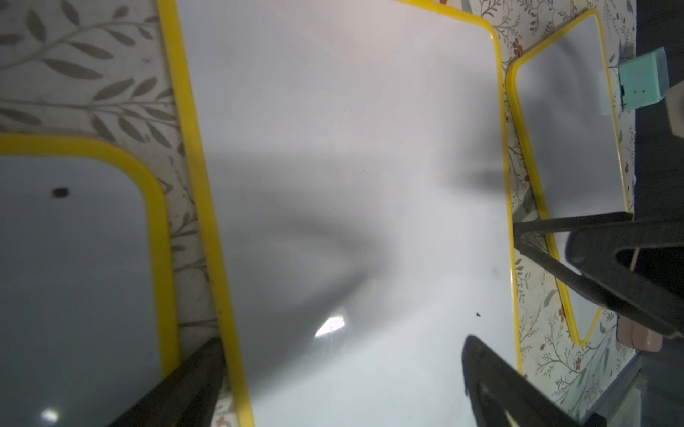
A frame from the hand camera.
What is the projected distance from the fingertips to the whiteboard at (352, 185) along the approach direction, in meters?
The whiteboard at (352, 185): 0.054 meters.
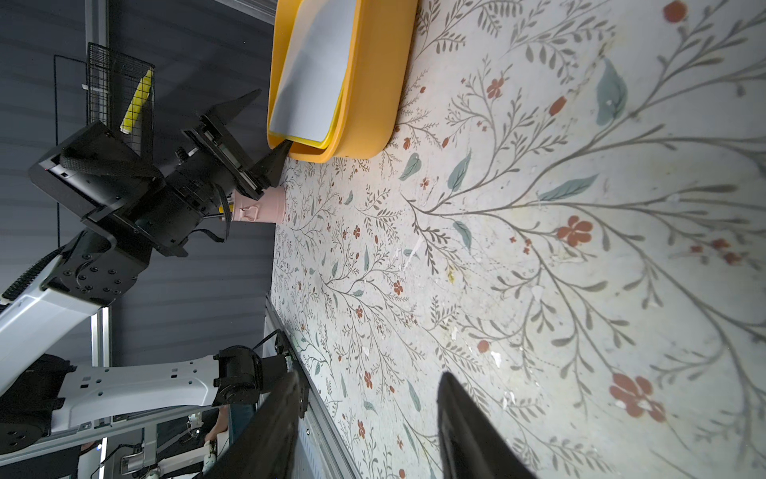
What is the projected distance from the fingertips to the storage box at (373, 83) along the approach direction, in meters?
The storage box at (373, 83): 0.211 meters.
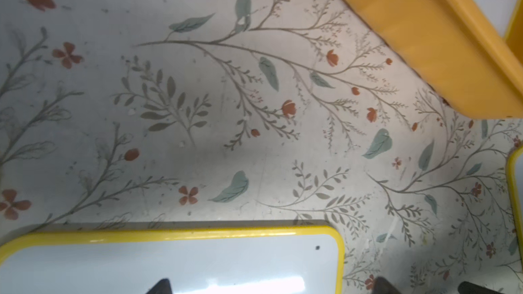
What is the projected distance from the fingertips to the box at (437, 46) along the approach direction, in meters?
The box at (437, 46): 0.111 meters.
